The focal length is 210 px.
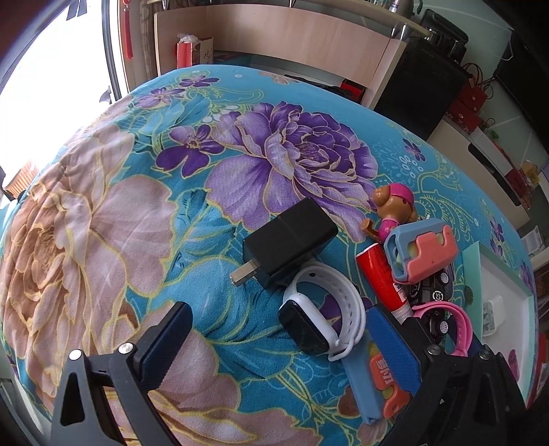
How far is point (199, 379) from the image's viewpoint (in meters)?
0.102

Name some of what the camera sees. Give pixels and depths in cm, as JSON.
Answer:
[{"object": "black charger", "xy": [288, 247], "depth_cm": 11.4}]

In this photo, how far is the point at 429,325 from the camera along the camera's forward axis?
120 mm

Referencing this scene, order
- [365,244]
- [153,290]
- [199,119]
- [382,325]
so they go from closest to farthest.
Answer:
[382,325], [153,290], [365,244], [199,119]

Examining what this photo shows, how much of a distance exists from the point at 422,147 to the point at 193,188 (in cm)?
35.4

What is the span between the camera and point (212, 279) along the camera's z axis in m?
0.133

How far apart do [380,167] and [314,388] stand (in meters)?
0.236

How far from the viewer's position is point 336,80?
109.0cm

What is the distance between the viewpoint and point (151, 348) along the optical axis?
67 mm

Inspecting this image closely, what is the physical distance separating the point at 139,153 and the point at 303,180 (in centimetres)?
16.5

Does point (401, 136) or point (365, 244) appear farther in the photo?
point (401, 136)

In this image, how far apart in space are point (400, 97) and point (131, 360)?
1324 mm

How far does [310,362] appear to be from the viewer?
0.389ft

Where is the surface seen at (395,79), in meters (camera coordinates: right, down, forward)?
(0.614, -0.852, 0.726)

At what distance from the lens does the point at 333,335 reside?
10.0cm

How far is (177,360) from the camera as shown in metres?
0.105

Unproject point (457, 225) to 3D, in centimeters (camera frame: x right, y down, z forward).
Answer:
(24.9, -2.3, 21.4)

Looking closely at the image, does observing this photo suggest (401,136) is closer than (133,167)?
No
